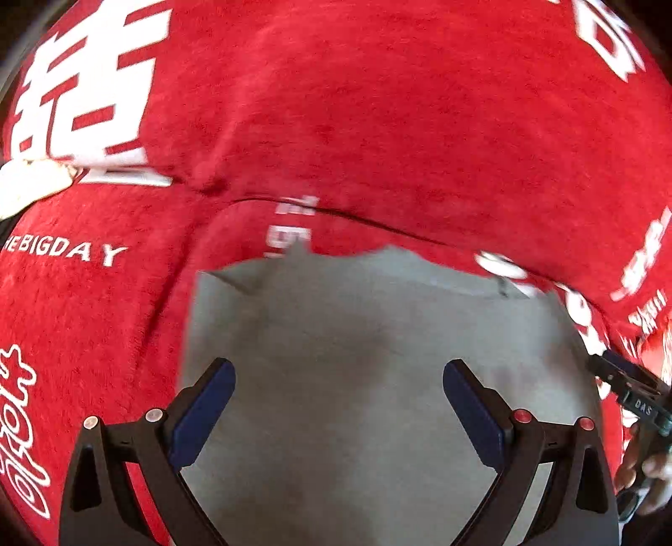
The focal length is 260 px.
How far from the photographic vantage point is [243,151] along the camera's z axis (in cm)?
18.8

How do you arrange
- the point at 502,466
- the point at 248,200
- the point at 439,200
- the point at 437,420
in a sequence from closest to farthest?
the point at 502,466 → the point at 437,420 → the point at 439,200 → the point at 248,200

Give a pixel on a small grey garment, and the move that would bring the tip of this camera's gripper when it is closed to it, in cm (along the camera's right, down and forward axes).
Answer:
[378,328], offset (3.1, -0.3, 5.7)

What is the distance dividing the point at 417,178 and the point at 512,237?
0.426 ft

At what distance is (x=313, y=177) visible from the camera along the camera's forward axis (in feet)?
0.677

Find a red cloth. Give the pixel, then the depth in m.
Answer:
(378, 118), 0.155 m

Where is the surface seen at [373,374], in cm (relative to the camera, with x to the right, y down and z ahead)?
(2.5, 6.1, 16.8)

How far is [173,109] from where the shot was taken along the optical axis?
15.4cm

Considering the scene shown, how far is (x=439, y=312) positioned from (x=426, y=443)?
0.110 m

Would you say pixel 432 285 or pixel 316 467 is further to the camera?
pixel 432 285

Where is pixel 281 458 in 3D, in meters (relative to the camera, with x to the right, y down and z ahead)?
(-0.033, 0.103, 0.126)

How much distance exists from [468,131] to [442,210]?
0.080 m

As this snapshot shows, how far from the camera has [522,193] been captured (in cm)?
17.7

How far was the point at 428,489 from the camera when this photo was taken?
0.421 feet

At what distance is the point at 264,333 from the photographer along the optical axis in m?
0.162

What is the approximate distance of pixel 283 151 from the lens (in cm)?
18.6

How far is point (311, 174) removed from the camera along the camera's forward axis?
20.4cm

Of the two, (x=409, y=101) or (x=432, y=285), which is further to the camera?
(x=432, y=285)

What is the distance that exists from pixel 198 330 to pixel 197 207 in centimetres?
17.1
